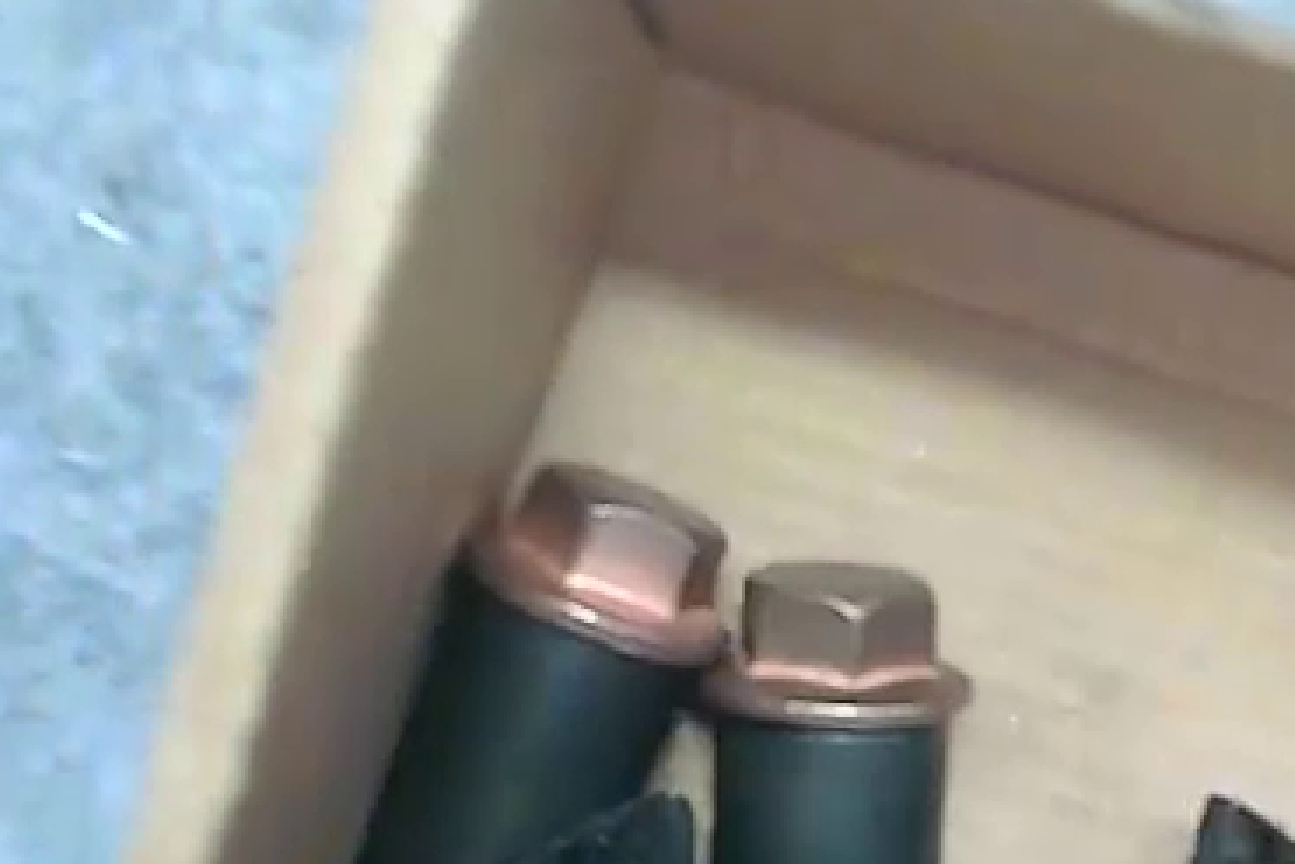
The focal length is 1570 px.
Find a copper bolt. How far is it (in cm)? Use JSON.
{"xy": [600, 550], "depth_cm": 11.5}
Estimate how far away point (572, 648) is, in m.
0.115
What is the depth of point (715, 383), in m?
0.131
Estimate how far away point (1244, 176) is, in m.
0.106
